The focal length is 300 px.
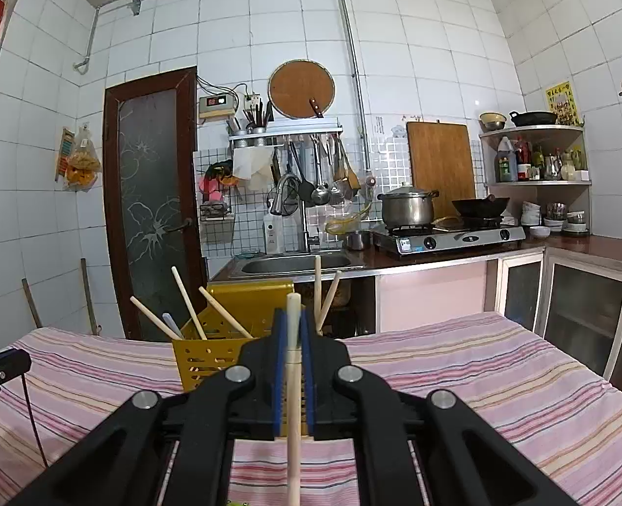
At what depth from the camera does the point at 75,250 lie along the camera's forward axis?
4.951 ft

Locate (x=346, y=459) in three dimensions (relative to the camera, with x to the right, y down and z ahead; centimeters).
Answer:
(3.8, 20.7, 25.2)

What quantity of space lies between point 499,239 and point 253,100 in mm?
1446

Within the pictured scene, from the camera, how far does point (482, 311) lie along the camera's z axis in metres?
1.26

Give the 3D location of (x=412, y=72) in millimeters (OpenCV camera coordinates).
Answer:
(647, -1097, 1557)

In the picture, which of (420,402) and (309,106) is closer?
(420,402)

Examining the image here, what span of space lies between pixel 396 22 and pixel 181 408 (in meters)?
2.18

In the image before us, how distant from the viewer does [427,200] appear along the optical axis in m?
1.25

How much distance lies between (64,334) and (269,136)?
131.5 centimetres

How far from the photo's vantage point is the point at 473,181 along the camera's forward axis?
5.415 ft

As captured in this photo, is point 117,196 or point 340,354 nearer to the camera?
point 340,354

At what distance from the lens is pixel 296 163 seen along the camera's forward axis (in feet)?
4.97

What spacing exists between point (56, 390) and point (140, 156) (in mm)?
1586

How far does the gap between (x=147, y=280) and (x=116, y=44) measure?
164.3 cm

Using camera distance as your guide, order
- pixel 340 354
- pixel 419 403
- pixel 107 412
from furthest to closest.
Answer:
pixel 107 412, pixel 340 354, pixel 419 403

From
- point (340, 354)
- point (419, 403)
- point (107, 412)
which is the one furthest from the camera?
point (107, 412)

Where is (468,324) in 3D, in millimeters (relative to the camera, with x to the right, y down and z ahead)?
(298, 136, 505)

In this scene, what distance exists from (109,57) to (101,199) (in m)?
1.00

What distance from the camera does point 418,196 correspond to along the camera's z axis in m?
1.24

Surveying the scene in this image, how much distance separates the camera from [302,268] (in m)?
1.23

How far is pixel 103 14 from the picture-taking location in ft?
4.22

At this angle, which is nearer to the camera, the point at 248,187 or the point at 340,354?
the point at 340,354

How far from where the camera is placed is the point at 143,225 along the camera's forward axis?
1602 millimetres
